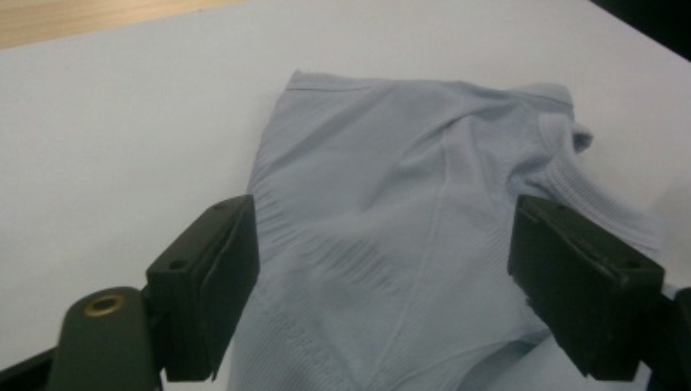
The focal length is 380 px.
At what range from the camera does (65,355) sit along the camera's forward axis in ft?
0.17

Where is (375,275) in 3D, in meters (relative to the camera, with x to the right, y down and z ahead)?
(0.015, 0.040, 0.188)

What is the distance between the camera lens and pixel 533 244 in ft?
0.29

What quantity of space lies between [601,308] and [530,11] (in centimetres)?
41.4

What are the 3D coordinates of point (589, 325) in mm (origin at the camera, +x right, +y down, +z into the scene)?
(47, 25, 71)

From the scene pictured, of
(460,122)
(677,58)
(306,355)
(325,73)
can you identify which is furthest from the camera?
(677,58)

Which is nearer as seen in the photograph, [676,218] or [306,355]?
[306,355]

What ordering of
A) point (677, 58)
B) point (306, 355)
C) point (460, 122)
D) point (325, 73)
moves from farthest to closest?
point (677, 58) → point (325, 73) → point (460, 122) → point (306, 355)

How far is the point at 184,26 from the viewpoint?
0.919 feet

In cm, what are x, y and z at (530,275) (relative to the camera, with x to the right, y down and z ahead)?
(4.4, 1.9, 8.8)

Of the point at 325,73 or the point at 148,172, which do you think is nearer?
the point at 148,172

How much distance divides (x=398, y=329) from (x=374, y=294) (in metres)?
0.02

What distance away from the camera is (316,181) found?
21.7cm

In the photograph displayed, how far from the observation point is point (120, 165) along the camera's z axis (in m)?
0.21

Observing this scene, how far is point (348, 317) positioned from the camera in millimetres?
177

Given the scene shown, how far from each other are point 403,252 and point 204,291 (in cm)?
13.9

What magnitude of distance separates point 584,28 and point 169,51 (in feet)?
1.32

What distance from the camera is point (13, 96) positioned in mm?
220

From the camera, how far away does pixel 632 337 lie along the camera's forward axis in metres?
0.07

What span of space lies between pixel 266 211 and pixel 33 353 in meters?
0.11

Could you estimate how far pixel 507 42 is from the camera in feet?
1.15

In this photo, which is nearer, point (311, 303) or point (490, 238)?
point (311, 303)

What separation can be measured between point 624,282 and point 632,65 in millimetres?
412
